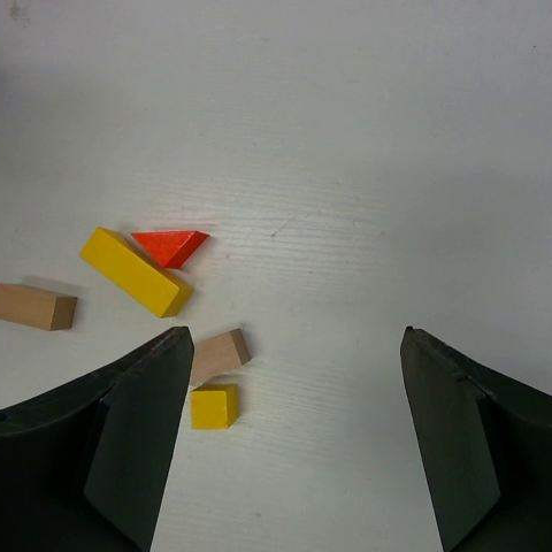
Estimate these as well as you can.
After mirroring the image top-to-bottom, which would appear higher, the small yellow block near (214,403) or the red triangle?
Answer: The small yellow block
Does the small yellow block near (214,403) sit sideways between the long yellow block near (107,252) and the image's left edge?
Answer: No
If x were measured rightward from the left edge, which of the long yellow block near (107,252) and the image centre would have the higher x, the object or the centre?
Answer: The centre
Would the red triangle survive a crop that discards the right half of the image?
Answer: Yes
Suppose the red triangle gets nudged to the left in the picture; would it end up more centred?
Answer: No
